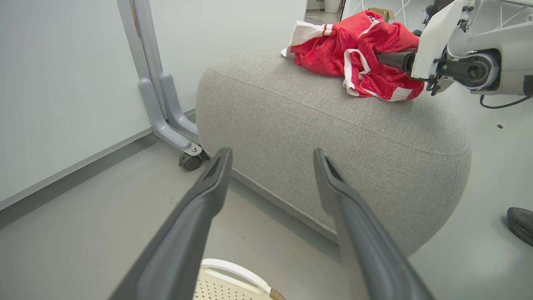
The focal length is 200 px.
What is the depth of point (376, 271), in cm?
5.9
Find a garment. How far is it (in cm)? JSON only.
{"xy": [334, 48], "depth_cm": 36.5}
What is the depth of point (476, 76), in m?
0.231
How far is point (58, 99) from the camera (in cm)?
45.8
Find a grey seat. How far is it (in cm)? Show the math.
Position in the image: (276, 111)
Edges: (197, 121), (467, 180)
Apparent size = sqrt((467 - 197)^2 + (180 - 121)^2) = 276 px
Actual size ≈ 55.1 cm
Depth = focal length * actual size / apparent size = 200 * 55.1 / 276 = 39.9 cm
